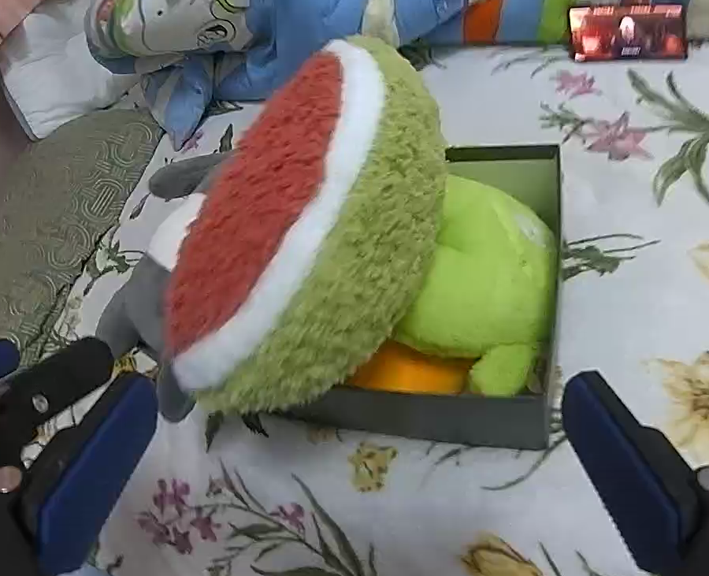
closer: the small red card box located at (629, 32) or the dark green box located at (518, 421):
dark green box
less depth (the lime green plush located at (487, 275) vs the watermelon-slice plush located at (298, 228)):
watermelon-slice plush
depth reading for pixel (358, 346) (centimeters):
23
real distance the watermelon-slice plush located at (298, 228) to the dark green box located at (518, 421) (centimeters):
17
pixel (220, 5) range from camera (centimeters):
55
